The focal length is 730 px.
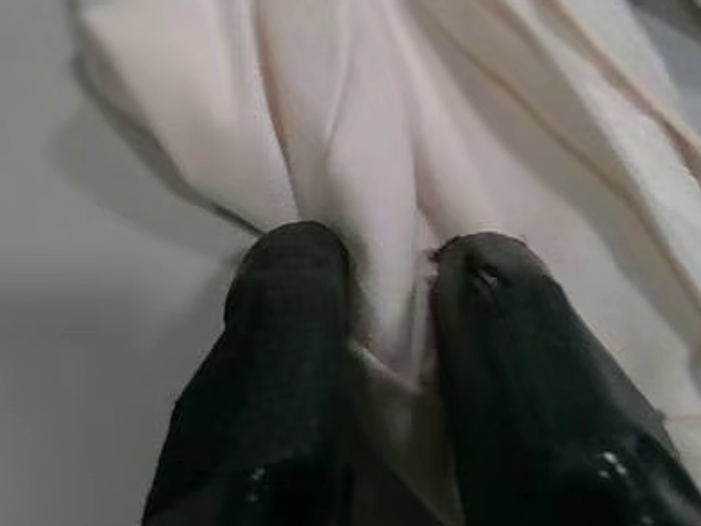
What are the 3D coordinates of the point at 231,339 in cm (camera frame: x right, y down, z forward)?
(-1.1, 0.7, 7.1)

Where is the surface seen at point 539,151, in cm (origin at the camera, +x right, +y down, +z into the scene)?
(3.1, -1.8, 11.9)

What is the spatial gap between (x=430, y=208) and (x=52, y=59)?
0.074 meters

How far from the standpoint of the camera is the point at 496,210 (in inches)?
4.44

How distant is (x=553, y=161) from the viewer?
0.388ft

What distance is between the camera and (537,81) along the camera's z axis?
0.390 ft

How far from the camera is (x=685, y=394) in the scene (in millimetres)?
100

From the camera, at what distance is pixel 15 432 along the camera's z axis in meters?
0.099

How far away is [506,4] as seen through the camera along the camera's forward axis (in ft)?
0.387

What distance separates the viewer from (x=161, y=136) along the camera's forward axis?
0.387 feet

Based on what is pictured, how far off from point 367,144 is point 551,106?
0.034 metres

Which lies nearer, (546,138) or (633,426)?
(633,426)

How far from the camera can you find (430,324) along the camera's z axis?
0.092 m

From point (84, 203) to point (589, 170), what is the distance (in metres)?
0.081

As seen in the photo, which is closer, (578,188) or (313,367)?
(313,367)

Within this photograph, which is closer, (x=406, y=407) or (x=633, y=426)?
(x=633, y=426)

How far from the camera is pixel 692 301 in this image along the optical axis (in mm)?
106

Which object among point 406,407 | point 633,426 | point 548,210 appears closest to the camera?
point 633,426

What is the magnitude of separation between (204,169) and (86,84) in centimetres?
3.0

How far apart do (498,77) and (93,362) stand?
0.078 m

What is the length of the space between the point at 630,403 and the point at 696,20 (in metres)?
0.110

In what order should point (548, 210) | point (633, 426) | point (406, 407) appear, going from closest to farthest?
point (633, 426) < point (406, 407) < point (548, 210)

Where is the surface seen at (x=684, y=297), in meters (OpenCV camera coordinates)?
(0.048, 0.005, 0.107)
